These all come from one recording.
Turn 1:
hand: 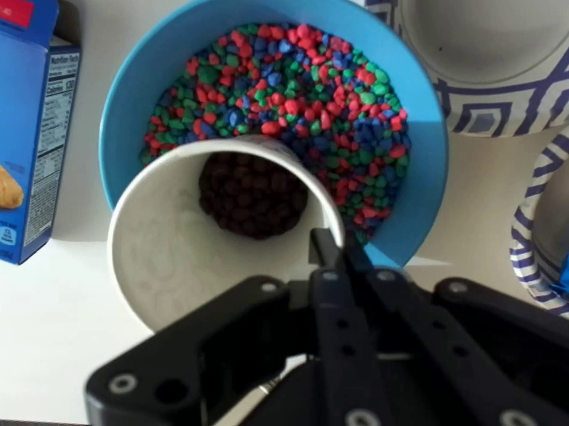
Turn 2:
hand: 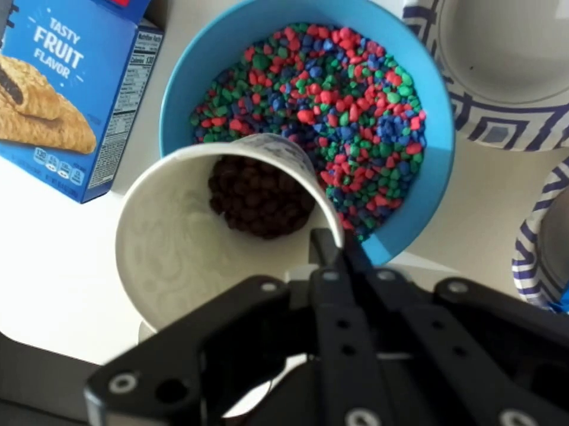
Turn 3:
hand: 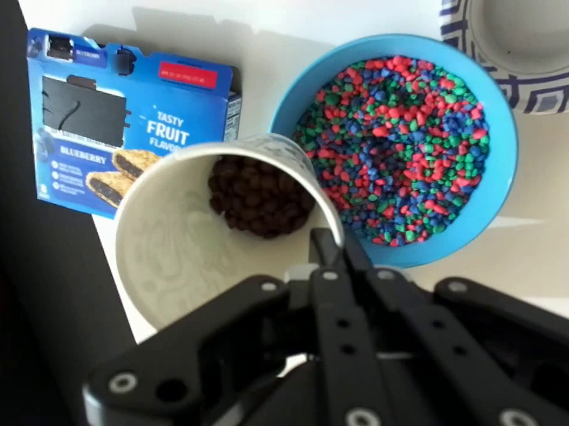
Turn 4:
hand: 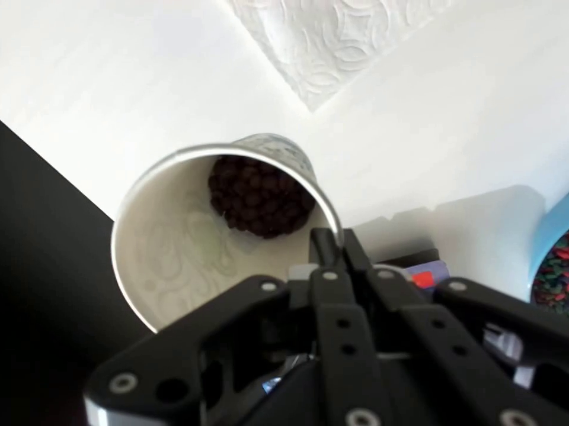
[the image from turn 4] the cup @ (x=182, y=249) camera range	20.4 cm
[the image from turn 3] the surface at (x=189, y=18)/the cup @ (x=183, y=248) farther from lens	the surface at (x=189, y=18)
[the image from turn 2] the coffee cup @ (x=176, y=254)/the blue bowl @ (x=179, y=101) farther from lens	the blue bowl
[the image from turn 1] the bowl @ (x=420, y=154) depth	22.9 cm
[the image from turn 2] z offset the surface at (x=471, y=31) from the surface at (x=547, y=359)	17.7 cm
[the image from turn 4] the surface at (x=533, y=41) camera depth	31.8 cm
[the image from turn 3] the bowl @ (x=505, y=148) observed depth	31.1 cm
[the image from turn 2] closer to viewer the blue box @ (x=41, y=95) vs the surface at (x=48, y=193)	the blue box @ (x=41, y=95)
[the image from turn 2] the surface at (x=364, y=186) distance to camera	28.1 cm
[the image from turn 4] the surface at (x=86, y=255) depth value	44.8 cm
